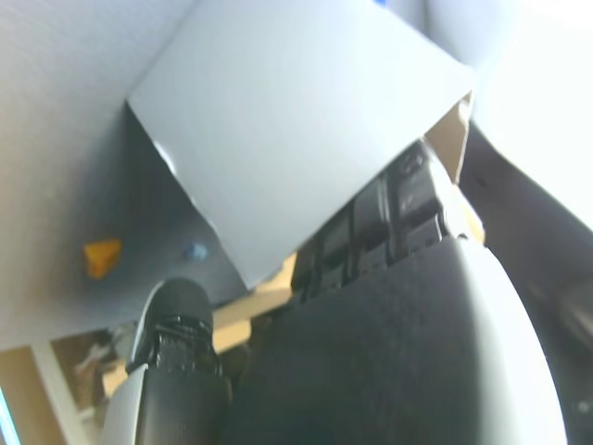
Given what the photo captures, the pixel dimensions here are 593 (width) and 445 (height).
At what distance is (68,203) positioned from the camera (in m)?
0.25

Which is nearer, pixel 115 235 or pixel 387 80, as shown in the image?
pixel 387 80

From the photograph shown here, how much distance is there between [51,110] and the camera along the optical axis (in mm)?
186

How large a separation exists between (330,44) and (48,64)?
0.520ft

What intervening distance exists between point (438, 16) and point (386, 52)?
0.825 ft

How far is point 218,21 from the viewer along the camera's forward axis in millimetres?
182

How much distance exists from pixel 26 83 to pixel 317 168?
17.4cm

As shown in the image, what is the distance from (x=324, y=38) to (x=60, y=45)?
146 mm

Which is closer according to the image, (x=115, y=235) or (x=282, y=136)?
(x=282, y=136)

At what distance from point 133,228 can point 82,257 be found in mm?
56

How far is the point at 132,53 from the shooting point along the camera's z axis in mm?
189

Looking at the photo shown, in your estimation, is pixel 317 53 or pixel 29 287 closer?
pixel 317 53

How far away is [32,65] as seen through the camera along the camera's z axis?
0.16 m

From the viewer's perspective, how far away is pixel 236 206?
0.17m

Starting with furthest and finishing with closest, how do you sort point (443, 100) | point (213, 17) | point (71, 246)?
point (71, 246), point (213, 17), point (443, 100)

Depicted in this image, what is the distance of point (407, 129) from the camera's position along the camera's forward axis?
0.436ft

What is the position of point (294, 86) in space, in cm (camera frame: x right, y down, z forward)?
(-1.2, -7.8, 15.8)

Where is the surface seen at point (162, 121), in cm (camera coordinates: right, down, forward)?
(-9.7, -7.2, 19.2)

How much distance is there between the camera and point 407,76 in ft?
0.45

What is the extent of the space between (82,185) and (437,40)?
39.4cm

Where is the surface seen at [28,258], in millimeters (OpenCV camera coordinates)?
(-255, 19, 263)

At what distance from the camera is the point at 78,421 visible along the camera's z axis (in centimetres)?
54.8

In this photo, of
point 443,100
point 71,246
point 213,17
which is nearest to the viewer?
point 443,100
